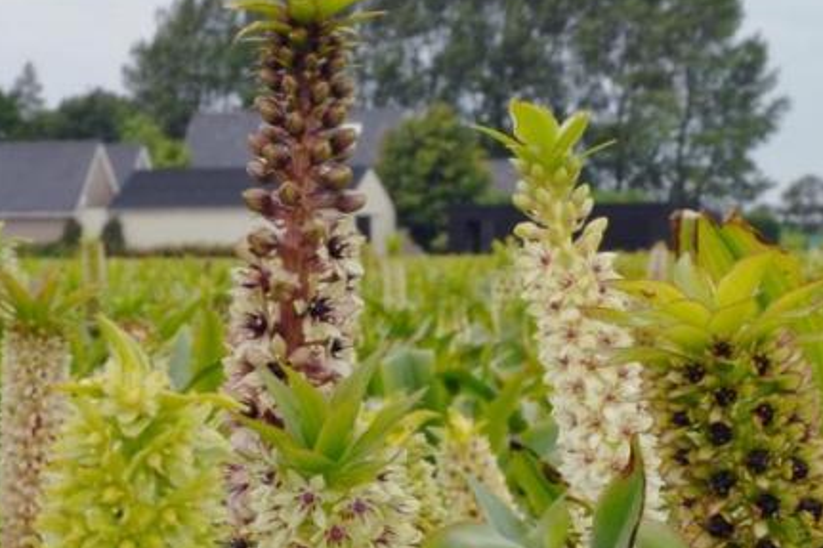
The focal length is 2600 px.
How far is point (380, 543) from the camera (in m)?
1.021
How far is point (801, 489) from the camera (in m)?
1.068
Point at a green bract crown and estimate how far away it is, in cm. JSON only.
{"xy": [711, 306], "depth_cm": 106.7}
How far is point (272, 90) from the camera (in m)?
1.200
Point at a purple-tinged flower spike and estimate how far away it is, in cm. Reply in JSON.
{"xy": [295, 212], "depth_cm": 118.2}
